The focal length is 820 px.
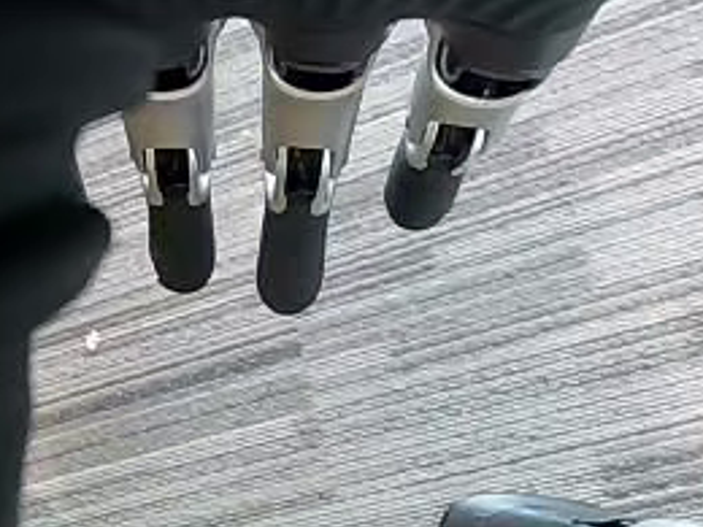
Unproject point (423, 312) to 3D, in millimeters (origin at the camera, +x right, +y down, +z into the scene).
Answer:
(50, 35, 595)

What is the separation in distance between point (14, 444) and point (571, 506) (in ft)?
1.689

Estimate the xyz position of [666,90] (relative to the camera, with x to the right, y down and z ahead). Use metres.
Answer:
(0.212, -0.117, 0.603)

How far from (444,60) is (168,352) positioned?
54.0 centimetres

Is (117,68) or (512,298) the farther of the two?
(512,298)

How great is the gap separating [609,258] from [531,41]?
19.88 inches

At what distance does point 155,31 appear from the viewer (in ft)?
0.200

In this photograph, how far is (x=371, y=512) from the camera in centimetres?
56.3

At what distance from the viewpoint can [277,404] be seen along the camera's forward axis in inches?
23.55

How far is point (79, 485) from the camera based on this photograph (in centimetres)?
61.2

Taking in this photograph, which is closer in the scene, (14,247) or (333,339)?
(14,247)

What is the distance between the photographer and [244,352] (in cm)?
61.4

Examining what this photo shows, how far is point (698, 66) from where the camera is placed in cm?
60.2

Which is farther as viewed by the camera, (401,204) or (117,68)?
(401,204)

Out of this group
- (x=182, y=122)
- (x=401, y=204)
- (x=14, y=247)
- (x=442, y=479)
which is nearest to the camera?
(x=14, y=247)

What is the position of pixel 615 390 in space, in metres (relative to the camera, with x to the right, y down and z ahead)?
(0.168, 0.083, 0.555)

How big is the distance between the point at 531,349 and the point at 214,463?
0.241m

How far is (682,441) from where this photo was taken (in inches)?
21.20

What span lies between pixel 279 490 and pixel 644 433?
244 millimetres

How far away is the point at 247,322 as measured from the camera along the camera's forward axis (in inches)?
24.45

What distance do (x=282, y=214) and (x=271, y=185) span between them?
1.0 centimetres

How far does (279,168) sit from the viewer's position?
158 millimetres

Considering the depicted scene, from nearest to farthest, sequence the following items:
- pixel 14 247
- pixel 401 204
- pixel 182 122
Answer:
pixel 14 247, pixel 182 122, pixel 401 204
